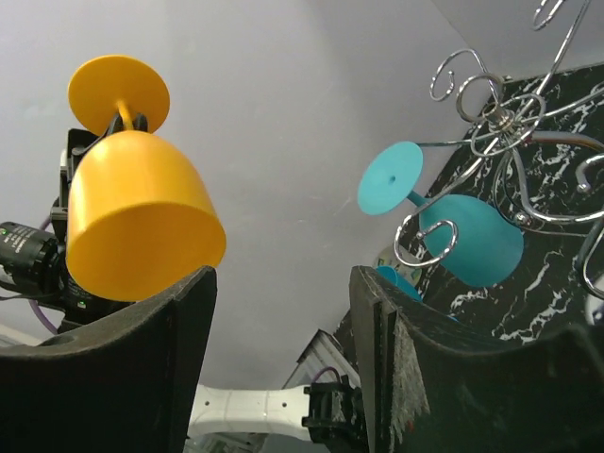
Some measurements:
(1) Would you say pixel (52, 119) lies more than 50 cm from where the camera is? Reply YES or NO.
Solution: YES.
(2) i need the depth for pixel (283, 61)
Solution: 72.1 cm.
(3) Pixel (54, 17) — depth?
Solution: 59.2 cm.
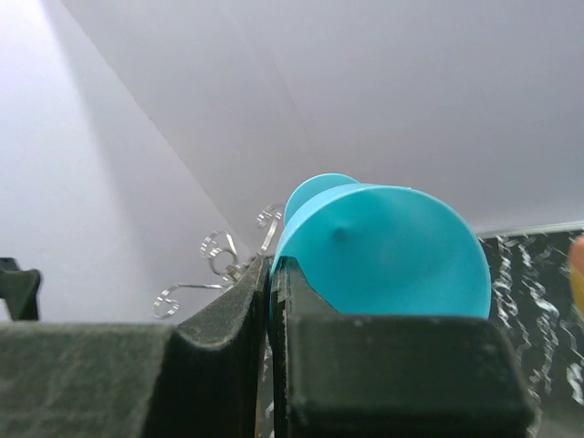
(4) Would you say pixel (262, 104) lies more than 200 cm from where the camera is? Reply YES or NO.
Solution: NO.
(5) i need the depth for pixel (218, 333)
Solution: 7.0 cm.
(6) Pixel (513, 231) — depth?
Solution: 70.5 cm.
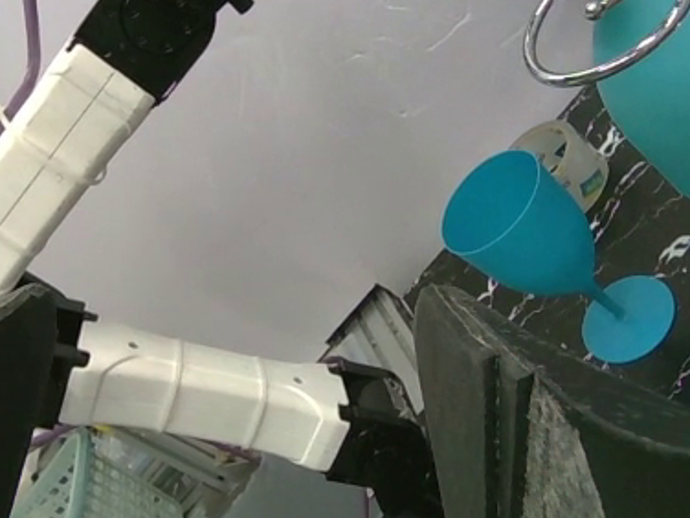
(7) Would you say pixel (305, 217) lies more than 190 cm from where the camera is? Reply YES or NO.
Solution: NO.
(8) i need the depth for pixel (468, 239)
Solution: 52.5 cm.
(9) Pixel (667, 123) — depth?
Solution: 31.9 cm.
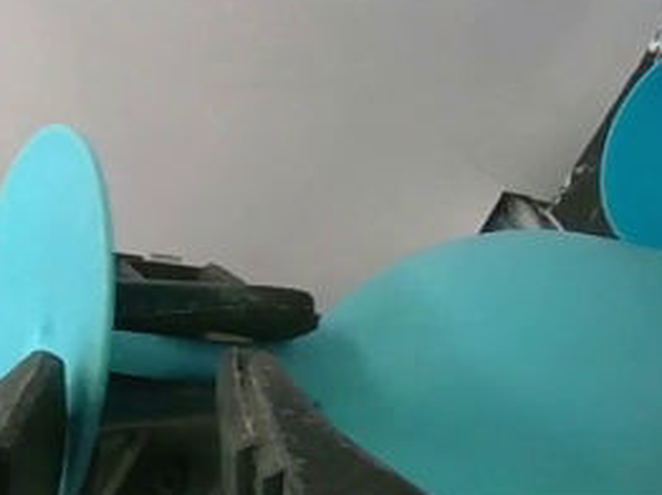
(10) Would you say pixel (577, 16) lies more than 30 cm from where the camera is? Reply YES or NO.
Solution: YES.
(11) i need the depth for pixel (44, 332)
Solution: 15.3 cm.
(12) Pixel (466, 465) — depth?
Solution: 16.8 cm.
